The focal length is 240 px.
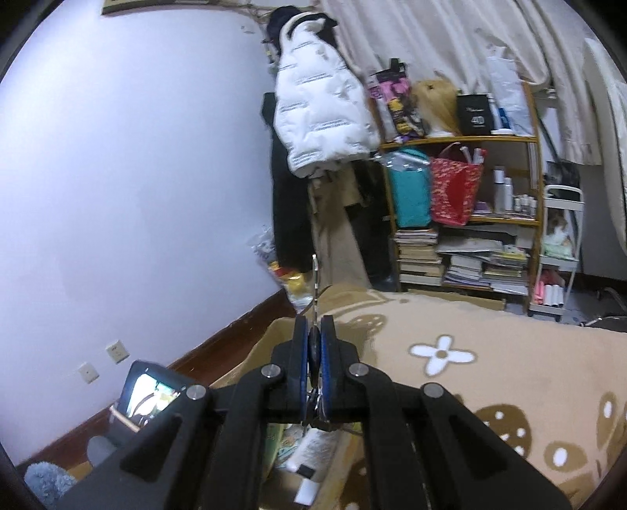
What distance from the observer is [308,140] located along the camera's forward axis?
0.717 metres

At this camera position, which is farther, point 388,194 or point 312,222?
point 312,222

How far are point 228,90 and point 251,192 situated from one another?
59.2cm

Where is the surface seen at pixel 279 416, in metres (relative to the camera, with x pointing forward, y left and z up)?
(0.066, 0.011, -0.051)

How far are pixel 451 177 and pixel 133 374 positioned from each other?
97.0 cm

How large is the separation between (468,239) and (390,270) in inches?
16.99

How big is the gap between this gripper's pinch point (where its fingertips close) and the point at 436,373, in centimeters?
28.2

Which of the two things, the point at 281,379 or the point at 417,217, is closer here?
the point at 281,379

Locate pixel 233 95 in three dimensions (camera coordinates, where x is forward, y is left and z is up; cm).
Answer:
(99.9, 41.7, 86.1)

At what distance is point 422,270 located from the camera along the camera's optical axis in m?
1.044

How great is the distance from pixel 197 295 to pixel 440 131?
4.274 feet

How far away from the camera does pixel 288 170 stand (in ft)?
3.187

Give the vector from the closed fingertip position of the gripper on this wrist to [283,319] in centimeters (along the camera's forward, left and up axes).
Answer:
(21.3, 4.4, -4.9)

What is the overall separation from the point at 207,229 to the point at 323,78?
820 millimetres

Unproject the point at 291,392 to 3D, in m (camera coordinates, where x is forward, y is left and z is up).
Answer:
(0.073, 0.007, -0.045)

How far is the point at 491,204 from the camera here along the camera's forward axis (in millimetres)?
840

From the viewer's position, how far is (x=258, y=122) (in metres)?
1.127

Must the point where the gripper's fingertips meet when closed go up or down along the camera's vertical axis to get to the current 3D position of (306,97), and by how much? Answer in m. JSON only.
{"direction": "up", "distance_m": 0.605}

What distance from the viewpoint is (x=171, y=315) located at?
0.965 m

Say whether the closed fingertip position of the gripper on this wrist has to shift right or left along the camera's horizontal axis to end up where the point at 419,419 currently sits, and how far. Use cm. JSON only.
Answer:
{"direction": "right", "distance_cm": 3.3}

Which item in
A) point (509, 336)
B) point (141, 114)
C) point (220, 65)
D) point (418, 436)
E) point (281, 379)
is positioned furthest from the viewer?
point (220, 65)

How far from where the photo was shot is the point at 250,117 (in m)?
1.091

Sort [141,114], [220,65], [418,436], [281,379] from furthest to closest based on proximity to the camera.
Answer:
[220,65], [141,114], [281,379], [418,436]

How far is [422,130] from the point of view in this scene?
0.843 meters

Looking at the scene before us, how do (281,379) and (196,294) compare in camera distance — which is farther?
(196,294)

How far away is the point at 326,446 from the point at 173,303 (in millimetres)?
1021

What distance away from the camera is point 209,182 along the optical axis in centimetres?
101.6
